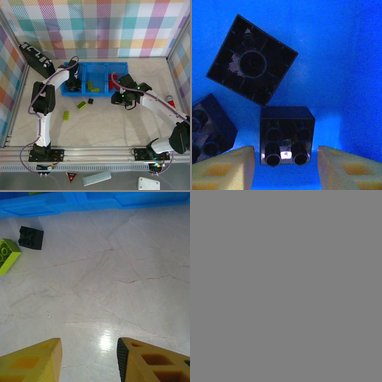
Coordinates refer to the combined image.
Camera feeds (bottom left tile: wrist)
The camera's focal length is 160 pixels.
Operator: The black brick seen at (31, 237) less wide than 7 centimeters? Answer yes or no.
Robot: yes
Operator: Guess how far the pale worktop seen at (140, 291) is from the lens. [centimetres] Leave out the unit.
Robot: 21.5
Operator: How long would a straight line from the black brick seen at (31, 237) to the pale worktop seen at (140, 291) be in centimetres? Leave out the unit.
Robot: 18.4
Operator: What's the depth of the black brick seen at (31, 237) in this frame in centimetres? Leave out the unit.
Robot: 24.4
